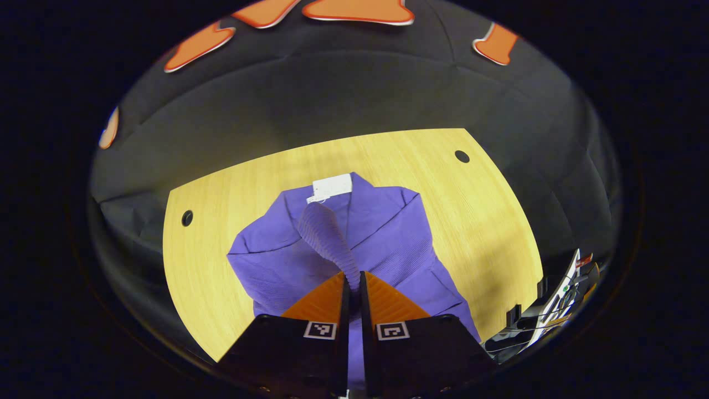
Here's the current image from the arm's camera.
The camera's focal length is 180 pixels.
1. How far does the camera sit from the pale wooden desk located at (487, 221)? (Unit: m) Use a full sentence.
The estimated depth of the pale wooden desk located at (487, 221) from the camera is 0.385 m.
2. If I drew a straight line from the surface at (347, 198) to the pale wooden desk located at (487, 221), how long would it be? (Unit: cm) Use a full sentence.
The 3D distance between the surface at (347, 198) and the pale wooden desk located at (487, 221) comes to 39.2 cm.
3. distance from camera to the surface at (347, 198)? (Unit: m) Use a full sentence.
The range from the camera to the surface at (347, 198) is 0.415 m.
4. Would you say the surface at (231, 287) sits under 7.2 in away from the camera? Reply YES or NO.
NO
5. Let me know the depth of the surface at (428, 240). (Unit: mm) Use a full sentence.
The surface at (428, 240) sits 344 mm from the camera.
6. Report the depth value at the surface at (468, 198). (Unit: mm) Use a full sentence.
From the viewpoint of this photo, the surface at (468, 198) is 420 mm away.
